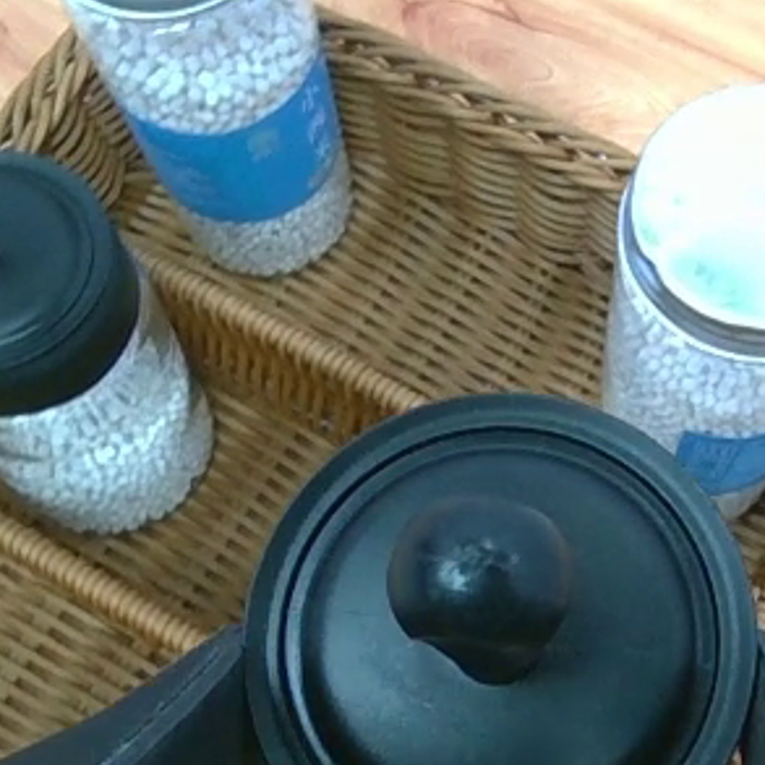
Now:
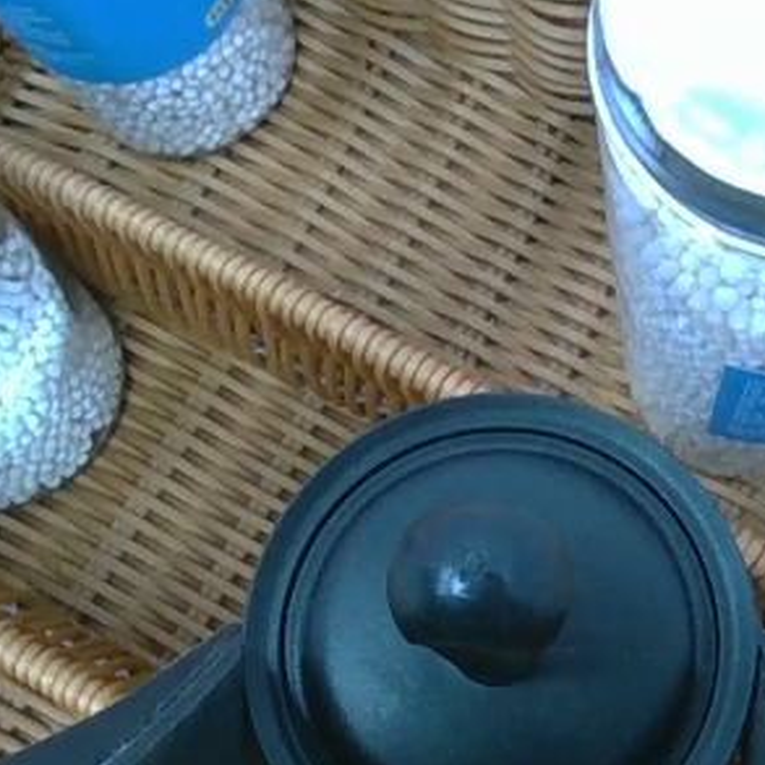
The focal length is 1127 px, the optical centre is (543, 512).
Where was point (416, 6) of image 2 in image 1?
[448, 179]
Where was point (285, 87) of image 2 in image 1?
[344, 230]
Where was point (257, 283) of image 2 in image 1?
[347, 368]
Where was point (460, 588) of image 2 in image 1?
moved
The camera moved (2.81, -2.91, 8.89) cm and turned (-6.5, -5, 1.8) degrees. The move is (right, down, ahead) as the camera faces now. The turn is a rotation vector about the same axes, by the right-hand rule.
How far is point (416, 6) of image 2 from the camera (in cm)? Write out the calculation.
Same point in image 1: (448, 179)
Lens distortion: small
Without the rotation = (448, 179) rotated by (6.5, 5, -1.8) degrees = (532, 38)
Shift in x = 532 - 416 = 116 px
Pixels from centre = 532 - 543 = -11 px
Depth = (focal length * move right - pixels from centre * move ahead) / shift = (1127 * 2.81 - (-11) * 8.89) / 116 = (3166.87 - (-97.79)) / 116 = 3264.66 / 116 = 28.1 cm
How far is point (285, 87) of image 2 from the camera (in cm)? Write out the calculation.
Same point in image 1: (344, 230)
Lens distortion: small
Without the rotation = (344, 230) rotated by (6.5, 5, -1.8) degrees = (428, 99)
Shift in x = 428 - 285 = 143 px
Pixels from centre = 428 - 543 = -115 px
Depth = (focal length * move right - pixels from centre * move ahead) / shift = (1127 * 2.81 - (-115) * 8.89) / 143 = (3166.87 - (-1022.35)) / 143 = 4189.22 / 143 = 29.3 cm
